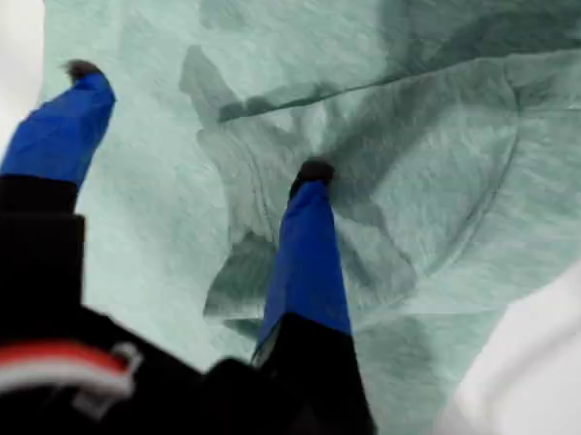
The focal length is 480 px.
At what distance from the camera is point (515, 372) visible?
0.512ft

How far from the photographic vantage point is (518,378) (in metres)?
0.156

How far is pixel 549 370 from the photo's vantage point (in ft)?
0.495

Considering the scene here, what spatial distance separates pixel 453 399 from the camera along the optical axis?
168mm

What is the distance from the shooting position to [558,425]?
0.154 m

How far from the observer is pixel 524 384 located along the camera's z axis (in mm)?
156

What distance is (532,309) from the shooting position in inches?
5.84

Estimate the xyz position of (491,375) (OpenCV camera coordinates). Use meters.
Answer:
(0.067, 0.053, 0.160)

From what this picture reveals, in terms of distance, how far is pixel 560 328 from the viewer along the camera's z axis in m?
0.146
